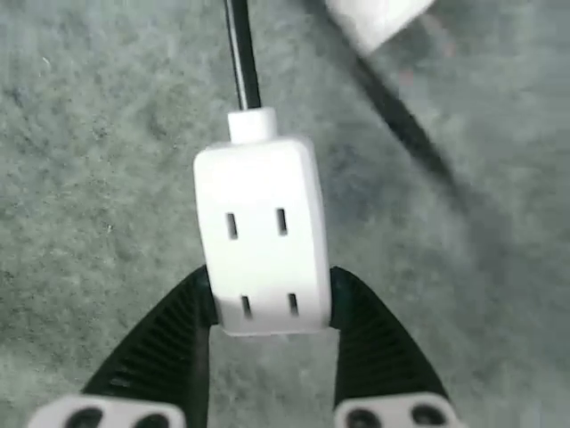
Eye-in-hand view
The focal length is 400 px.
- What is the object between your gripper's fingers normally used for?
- Plugging in electrical devices
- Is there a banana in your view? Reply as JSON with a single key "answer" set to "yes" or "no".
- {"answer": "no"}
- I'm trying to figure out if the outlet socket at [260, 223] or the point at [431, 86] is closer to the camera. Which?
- The outlet socket at [260, 223]
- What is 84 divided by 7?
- 12
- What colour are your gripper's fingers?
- Black
